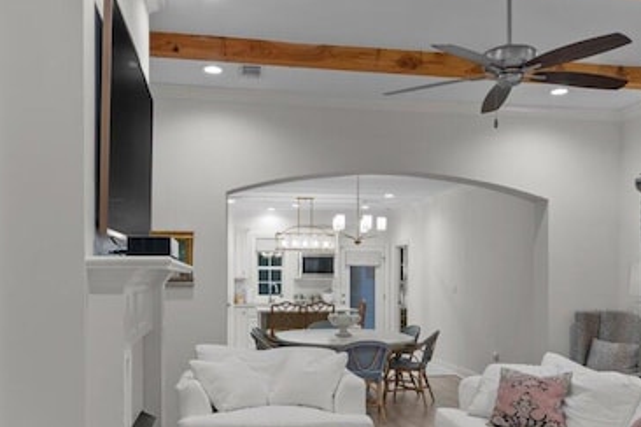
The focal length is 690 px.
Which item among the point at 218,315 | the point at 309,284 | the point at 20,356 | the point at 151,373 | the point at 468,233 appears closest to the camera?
the point at 20,356

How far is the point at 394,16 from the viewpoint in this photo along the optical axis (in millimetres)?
4292

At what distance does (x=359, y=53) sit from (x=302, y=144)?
1264mm

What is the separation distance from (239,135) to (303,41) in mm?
1354

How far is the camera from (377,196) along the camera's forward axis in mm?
11748

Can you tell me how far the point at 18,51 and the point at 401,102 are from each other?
4.27 m

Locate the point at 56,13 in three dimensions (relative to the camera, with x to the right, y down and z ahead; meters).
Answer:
(-0.78, -0.59, 2.13)

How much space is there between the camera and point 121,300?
86.3 inches

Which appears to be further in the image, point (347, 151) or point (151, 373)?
point (347, 151)

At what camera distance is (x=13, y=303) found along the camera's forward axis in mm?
2059

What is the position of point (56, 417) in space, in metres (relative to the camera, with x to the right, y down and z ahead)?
(-0.79, 0.61, 2.06)

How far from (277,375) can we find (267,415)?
0.55m

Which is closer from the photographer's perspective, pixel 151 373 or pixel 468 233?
pixel 151 373

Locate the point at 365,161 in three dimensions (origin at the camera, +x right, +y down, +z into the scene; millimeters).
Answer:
(388, -439, 6001)

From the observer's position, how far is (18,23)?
212 cm

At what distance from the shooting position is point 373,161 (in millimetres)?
6010

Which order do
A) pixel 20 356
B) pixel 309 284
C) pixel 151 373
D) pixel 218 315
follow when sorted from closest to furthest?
1. pixel 20 356
2. pixel 151 373
3. pixel 218 315
4. pixel 309 284

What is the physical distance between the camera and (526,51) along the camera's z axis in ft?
11.4

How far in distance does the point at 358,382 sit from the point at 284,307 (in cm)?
729

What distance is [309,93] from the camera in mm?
5928

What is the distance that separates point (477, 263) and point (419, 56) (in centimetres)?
452

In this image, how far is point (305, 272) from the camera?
13.0 meters

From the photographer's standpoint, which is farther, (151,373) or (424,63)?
(424,63)
